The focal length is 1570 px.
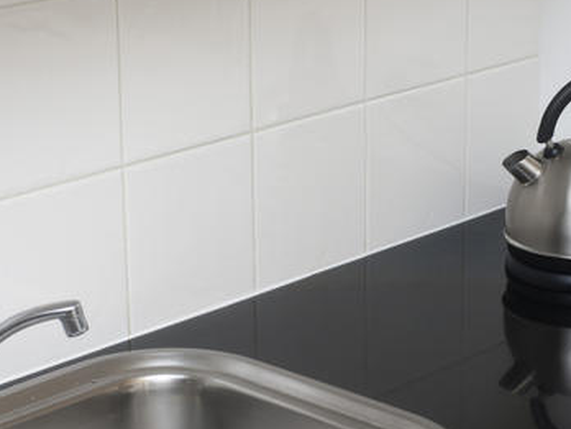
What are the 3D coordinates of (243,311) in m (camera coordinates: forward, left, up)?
(2.01, 0.05, -0.12)

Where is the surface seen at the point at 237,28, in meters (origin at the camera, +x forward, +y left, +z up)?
(1.94, 0.06, 0.23)

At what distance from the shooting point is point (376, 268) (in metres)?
2.17

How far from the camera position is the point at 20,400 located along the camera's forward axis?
1.76 meters

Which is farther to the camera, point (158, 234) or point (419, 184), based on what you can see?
point (419, 184)

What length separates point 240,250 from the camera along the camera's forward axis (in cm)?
202

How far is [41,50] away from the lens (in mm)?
1742

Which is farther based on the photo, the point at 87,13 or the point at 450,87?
the point at 450,87

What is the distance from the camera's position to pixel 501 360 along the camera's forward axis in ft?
6.15

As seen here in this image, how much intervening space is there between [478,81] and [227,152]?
20.2 inches

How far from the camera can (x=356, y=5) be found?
2088 mm

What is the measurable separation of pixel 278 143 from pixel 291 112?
0.15 ft

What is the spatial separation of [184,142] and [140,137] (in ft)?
0.23

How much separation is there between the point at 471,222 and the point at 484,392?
60 cm

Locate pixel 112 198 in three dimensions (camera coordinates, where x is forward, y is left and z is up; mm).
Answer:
(1851, 203, 19)

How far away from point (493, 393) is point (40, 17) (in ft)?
2.16

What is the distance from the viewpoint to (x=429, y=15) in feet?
7.23

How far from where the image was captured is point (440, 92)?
225cm

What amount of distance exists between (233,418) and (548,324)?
0.44 meters

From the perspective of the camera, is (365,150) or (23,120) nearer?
(23,120)

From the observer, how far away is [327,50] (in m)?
2.06
